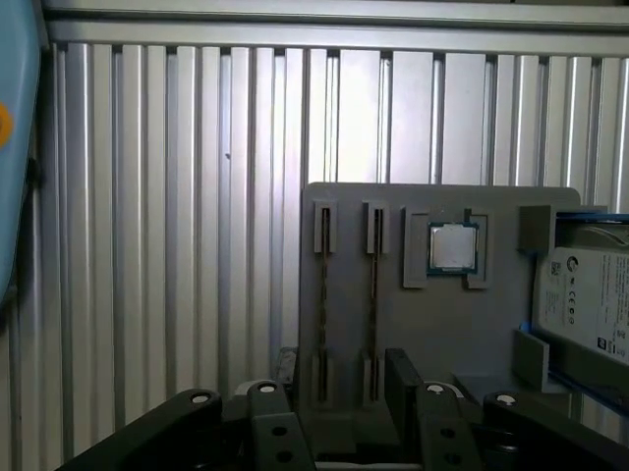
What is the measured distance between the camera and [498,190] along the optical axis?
285 millimetres

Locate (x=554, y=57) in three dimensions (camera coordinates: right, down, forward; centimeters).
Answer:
(17.9, -13.7, 28.7)

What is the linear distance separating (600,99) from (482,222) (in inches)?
5.29

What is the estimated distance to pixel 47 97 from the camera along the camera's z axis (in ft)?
0.932

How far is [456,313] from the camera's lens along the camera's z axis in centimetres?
28.9

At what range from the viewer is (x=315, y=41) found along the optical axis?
0.936ft

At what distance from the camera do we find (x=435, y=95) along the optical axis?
289 millimetres

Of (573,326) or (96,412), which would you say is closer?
(573,326)

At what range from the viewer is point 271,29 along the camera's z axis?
285 mm

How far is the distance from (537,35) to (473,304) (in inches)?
8.14

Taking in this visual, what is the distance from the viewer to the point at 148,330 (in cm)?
29.4

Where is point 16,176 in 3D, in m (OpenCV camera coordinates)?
(-0.197, -0.042, 0.253)

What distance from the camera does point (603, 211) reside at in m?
0.264

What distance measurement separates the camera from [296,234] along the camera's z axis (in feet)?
0.956

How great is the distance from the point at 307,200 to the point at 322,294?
0.230ft

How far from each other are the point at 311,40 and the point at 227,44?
0.202 feet

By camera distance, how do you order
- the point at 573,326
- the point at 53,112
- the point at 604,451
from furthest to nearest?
1. the point at 53,112
2. the point at 573,326
3. the point at 604,451

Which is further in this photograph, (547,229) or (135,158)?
(135,158)

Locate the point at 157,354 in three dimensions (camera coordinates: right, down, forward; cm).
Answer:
(-12.0, 8.8, 29.6)

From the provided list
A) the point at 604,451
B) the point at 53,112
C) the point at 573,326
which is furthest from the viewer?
the point at 53,112

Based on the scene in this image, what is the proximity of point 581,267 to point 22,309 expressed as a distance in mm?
392

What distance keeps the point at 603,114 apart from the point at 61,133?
0.407m

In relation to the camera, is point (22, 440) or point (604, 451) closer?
point (604, 451)
